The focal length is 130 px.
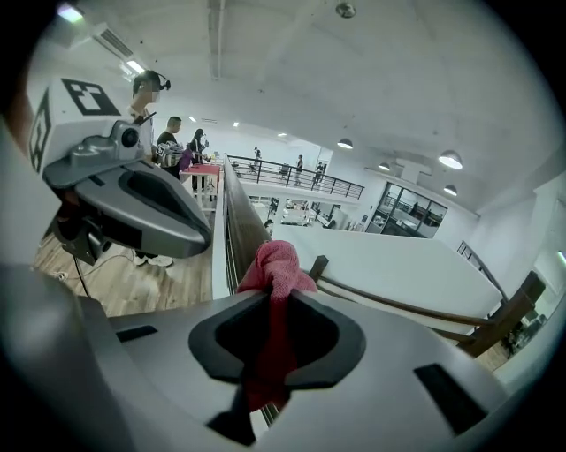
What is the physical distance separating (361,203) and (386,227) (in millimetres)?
2171

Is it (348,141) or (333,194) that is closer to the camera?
(348,141)

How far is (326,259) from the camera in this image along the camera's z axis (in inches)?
84.16

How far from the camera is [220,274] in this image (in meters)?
1.24

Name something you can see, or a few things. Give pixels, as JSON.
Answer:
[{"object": "handrail", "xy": [240, 228]}, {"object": "red cloth", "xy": [276, 261]}]

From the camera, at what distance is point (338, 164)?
6.22 meters

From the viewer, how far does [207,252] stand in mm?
1567

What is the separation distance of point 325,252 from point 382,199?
7297mm

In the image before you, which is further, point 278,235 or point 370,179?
point 370,179

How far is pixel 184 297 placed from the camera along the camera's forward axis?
3.238 ft

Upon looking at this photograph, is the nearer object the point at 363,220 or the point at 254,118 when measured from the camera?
the point at 254,118

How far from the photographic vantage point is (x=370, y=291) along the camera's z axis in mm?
1385

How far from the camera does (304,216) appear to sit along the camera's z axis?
750.0cm

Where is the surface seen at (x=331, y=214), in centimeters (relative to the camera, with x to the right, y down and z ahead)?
(401.3, -74.5, 1028.6)

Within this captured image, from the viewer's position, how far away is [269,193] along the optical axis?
5459 millimetres

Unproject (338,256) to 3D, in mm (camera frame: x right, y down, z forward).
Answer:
(886, 496, 1947)

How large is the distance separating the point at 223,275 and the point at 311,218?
7.42 meters

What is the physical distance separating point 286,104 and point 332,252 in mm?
4799
